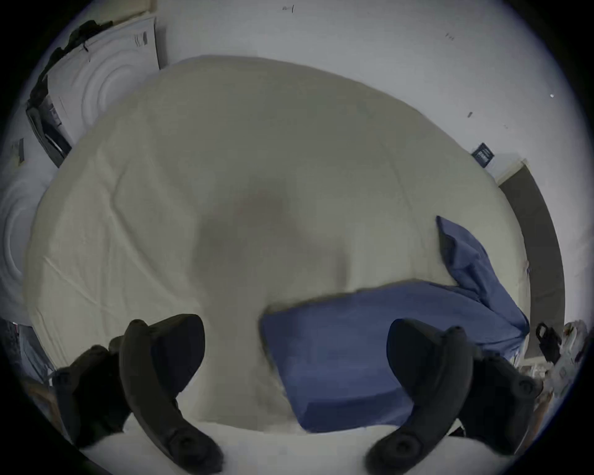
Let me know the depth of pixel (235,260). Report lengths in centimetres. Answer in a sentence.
Its depth is about 15.9 centimeters.

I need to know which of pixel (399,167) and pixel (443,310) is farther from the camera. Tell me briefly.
Pixel (399,167), I'd say.

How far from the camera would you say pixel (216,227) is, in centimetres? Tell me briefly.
About 16.6 centimeters from the camera.

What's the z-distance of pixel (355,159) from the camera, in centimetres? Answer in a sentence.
Pixel (355,159) sits about 24.7 centimeters away.

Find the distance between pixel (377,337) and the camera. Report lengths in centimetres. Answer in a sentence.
I'd estimate 15.8 centimeters.

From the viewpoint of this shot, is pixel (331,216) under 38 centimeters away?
Yes

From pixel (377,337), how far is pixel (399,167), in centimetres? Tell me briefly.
Straight line: 28.2 centimeters.

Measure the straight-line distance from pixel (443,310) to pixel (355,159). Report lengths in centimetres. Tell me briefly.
26.3 centimeters

